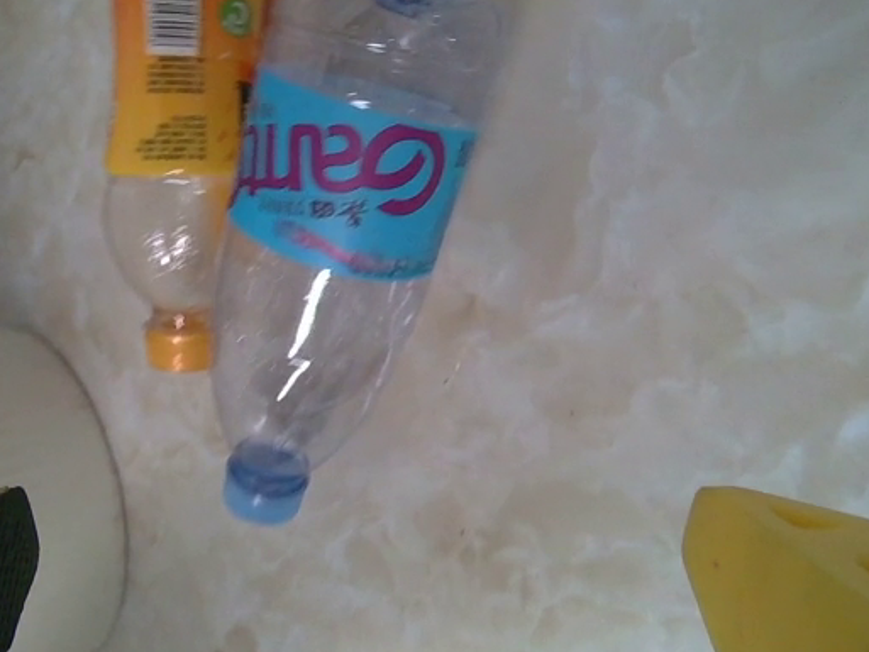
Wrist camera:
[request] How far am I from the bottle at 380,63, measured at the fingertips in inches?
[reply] Estimated at 4.9 in.
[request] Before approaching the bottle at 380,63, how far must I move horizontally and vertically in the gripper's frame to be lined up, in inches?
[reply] It's 0.2 in to the right and 1.8 in up in the gripper's frame.
